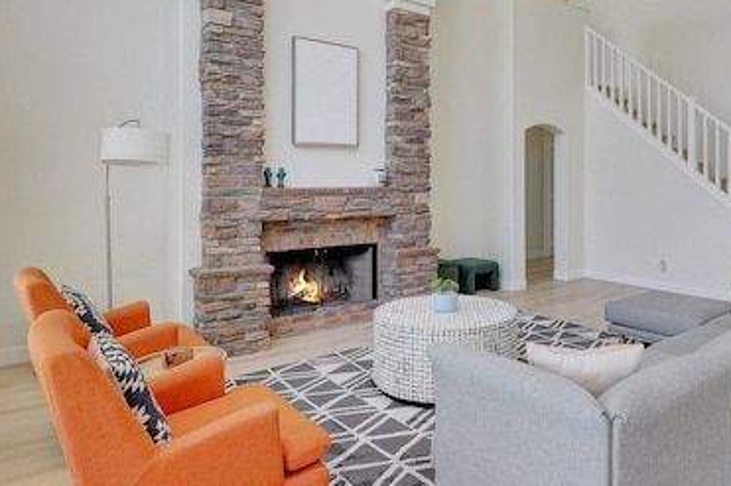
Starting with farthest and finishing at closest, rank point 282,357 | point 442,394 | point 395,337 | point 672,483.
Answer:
point 282,357
point 395,337
point 442,394
point 672,483

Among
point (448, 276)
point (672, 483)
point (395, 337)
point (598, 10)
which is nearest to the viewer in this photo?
point (672, 483)

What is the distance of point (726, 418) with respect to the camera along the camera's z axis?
1783mm

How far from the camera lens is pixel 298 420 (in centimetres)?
229

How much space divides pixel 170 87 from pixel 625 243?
212 inches

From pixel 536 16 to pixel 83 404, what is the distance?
259 inches

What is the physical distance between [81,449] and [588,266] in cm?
656

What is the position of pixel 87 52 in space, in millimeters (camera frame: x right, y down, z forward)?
(-2179, -1574, 4816)

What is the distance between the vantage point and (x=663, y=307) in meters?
3.64

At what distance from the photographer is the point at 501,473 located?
180 cm

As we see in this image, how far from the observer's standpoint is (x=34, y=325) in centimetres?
206

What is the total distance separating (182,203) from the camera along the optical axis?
4.79 m

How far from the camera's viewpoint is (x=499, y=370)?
1779 millimetres

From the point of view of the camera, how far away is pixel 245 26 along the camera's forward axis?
15.3 feet

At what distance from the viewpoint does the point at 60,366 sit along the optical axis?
5.48ft

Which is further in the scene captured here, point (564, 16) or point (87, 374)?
point (564, 16)

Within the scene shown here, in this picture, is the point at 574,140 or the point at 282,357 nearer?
the point at 282,357

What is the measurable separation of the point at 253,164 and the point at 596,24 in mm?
5906

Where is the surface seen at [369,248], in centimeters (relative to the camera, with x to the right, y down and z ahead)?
(9, 4, 587)

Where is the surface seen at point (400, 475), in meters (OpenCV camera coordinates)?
(0.19, 1.06, 2.69)

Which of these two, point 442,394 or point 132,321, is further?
point 132,321

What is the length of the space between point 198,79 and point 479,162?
137 inches

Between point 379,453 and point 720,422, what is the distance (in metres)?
1.65
